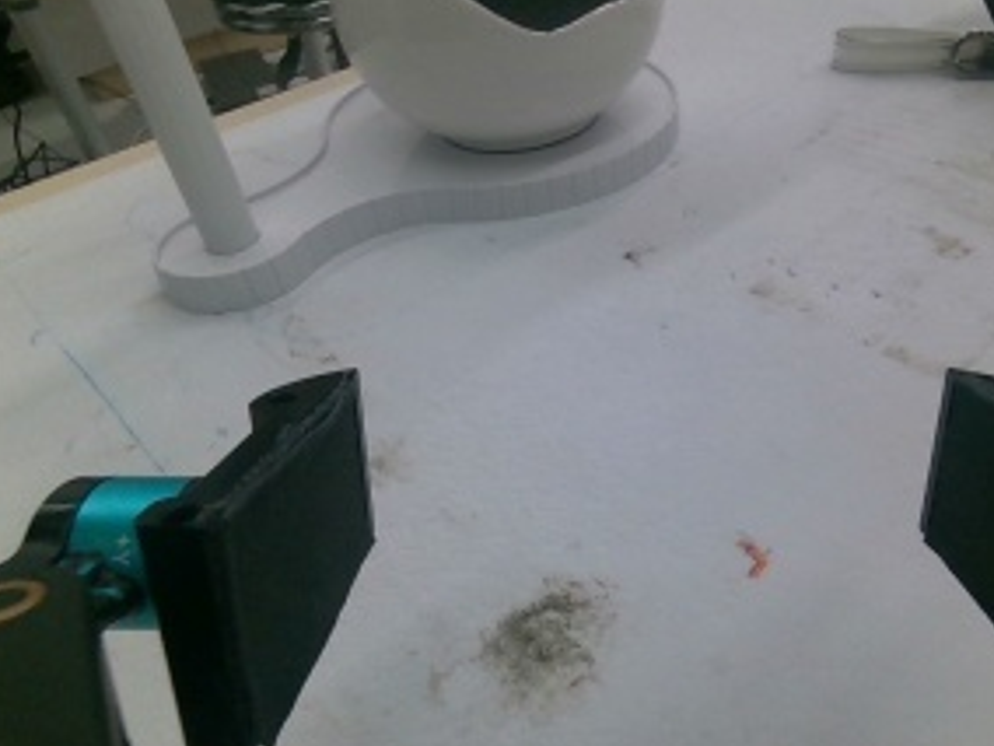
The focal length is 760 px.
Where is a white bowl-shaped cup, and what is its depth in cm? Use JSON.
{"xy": [502, 82], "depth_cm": 28.6}
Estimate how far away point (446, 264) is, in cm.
29.5
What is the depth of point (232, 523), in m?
0.070
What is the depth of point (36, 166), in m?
1.789
